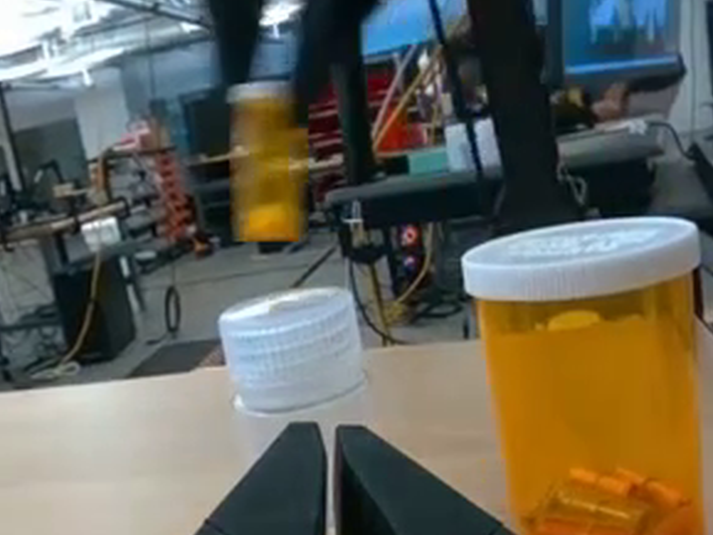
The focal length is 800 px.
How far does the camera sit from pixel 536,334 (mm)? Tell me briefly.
The range from the camera to pixel 536,334 is 166 millimetres.

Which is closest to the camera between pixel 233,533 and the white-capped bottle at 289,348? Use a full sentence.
Between pixel 233,533 and the white-capped bottle at 289,348, the one that comes first in depth is pixel 233,533.

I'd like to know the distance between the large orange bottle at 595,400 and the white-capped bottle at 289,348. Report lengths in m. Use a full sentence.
The real-world distance between the large orange bottle at 595,400 and the white-capped bottle at 289,348 is approximately 0.06 metres.

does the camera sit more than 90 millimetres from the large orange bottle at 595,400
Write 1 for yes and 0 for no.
1

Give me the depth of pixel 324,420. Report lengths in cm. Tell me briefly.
In camera coordinates, pixel 324,420 has a depth of 18 centimetres.

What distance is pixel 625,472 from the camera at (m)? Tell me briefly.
Pixel 625,472 is at a depth of 0.17 metres.

